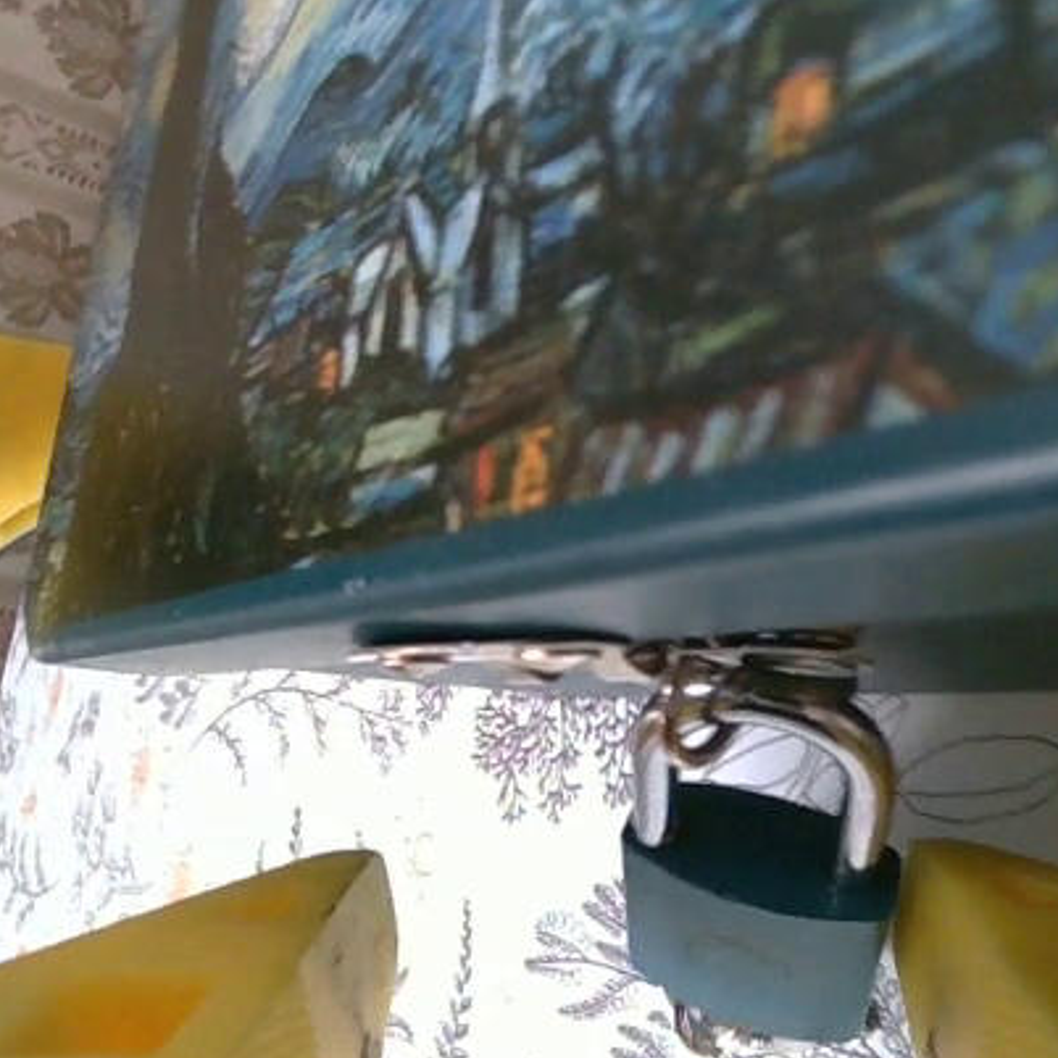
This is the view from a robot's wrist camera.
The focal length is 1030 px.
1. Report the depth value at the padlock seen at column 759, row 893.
0.085 meters
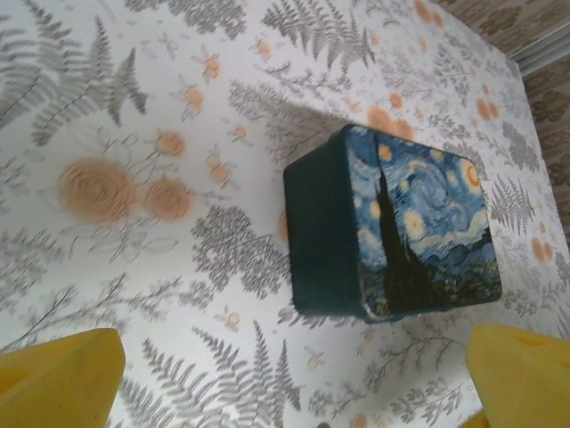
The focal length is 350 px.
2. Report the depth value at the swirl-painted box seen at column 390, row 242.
0.227 meters
